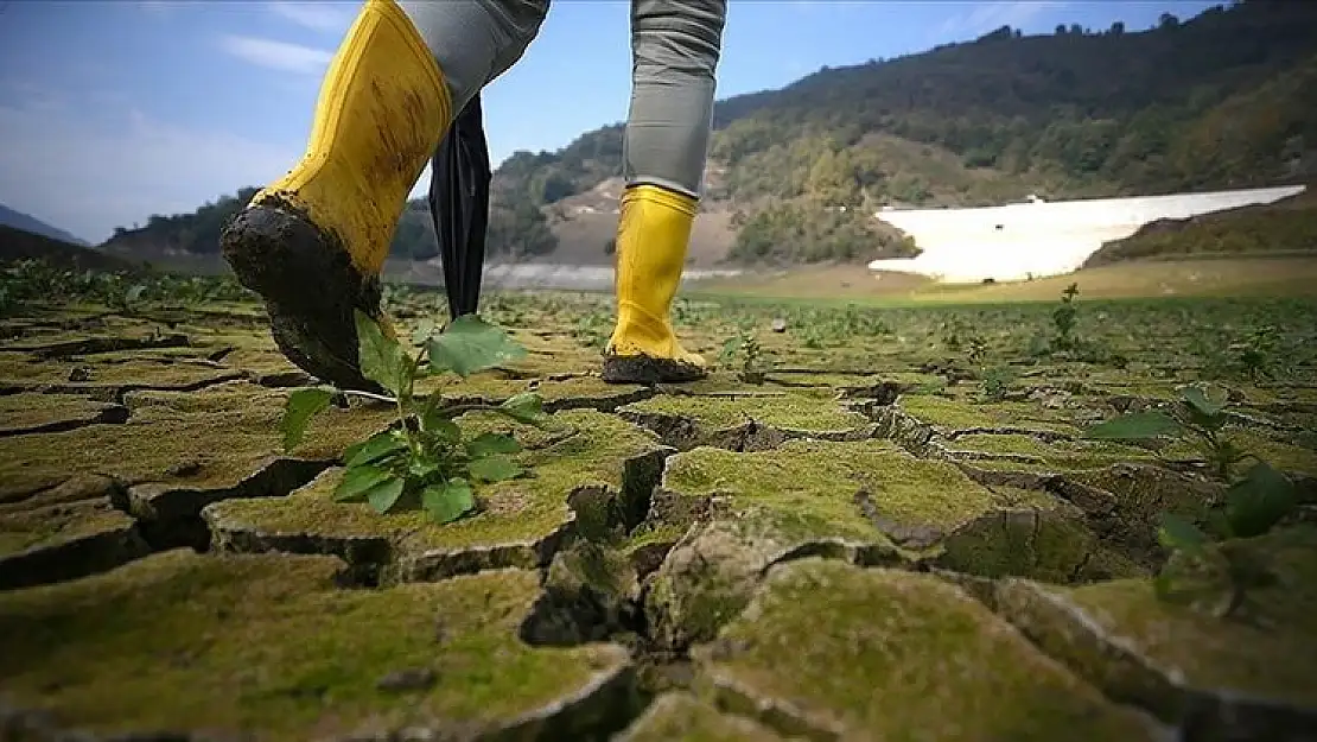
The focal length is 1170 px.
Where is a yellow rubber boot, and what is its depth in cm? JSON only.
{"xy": [650, 289], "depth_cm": 149.8}
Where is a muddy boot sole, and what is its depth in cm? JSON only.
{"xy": [303, 290], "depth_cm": 105.2}
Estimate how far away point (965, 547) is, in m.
0.86
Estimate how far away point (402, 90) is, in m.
1.14
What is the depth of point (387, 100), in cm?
113.1
